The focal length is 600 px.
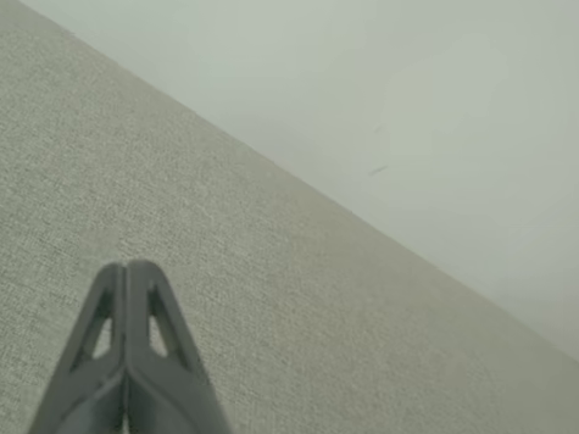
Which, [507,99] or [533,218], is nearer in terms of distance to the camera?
[507,99]

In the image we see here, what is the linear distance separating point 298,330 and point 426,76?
0.435m

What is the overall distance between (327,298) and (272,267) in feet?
0.132

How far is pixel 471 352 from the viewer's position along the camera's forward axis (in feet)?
1.465

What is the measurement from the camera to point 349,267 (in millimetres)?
422

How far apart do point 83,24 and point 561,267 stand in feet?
2.068

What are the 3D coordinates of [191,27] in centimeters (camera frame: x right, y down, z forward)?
(-9.9, -19.6, 62.2)

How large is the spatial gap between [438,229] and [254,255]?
468 mm

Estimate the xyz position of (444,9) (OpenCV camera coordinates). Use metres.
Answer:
(0.145, -0.201, 0.647)

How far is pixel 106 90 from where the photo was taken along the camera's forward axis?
0.392 m

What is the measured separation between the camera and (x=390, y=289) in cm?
44.0

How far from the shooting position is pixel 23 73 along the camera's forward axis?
0.334m

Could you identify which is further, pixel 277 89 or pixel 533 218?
pixel 533 218

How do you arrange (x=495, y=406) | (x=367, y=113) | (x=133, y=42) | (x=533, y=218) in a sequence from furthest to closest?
(x=533, y=218), (x=367, y=113), (x=133, y=42), (x=495, y=406)

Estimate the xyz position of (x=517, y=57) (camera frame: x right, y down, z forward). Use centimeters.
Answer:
(22.1, -15.7, 67.9)

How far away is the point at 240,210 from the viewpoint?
37.3cm

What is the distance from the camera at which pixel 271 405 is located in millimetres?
263

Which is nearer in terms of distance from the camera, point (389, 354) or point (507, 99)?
point (389, 354)

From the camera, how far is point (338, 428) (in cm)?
28.3

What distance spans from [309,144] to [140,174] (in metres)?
0.389

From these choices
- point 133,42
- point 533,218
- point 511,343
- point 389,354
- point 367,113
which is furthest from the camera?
point 533,218

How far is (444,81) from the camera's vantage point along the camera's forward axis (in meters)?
0.682

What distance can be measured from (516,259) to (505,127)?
176 mm
